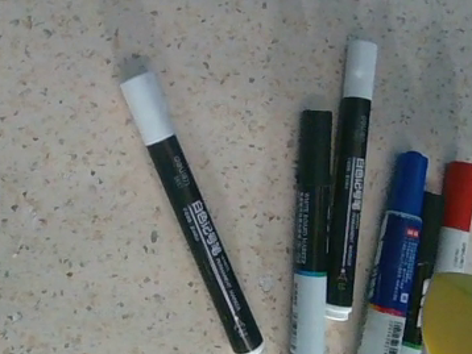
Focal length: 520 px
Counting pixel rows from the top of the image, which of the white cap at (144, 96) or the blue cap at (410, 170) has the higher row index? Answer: the blue cap
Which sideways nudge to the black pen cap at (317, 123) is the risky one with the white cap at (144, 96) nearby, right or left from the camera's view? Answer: left
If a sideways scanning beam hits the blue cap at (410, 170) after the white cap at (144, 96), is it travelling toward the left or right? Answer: right
